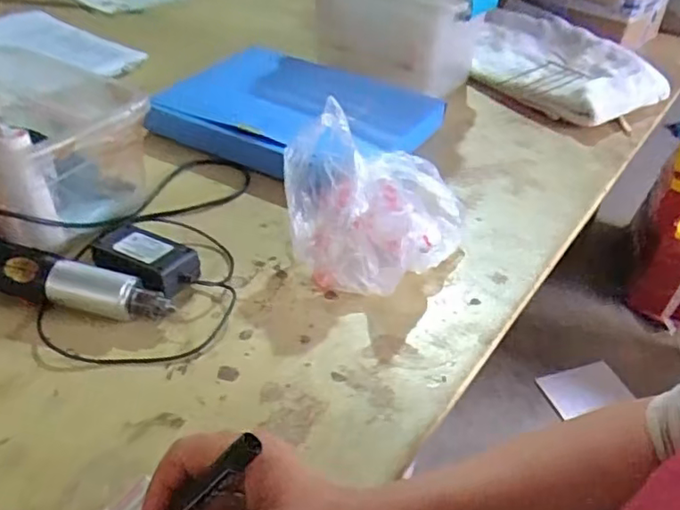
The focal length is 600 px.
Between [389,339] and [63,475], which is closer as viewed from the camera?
[63,475]

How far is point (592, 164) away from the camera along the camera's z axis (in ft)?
2.691

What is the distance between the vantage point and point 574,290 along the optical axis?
161.6cm

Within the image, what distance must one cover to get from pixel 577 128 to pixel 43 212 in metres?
0.718

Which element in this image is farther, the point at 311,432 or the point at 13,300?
the point at 13,300

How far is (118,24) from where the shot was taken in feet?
4.366

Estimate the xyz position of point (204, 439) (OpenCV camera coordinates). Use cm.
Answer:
(-7.7, 10.4, 34.2)

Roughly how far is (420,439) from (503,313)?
168 mm

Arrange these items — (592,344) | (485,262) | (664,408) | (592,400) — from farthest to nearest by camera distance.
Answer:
(592,344)
(592,400)
(485,262)
(664,408)

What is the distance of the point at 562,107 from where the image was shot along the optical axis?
0.902 metres

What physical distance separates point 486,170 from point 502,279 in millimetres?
216

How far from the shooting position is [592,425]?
0.385m

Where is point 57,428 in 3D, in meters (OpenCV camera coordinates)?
(-0.205, 0.126, 0.442)

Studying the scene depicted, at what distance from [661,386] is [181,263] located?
4.750ft

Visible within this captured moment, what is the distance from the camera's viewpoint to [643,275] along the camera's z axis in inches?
61.52

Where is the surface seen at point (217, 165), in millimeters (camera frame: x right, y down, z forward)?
(-150, -109, 753)

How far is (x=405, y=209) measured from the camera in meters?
0.589

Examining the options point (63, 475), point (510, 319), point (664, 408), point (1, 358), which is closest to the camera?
point (664, 408)

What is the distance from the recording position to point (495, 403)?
1.283 metres

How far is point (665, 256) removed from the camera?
5.042 ft

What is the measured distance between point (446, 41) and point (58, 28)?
2.139ft

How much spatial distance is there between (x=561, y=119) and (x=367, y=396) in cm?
61.0

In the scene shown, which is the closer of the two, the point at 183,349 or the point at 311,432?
the point at 311,432
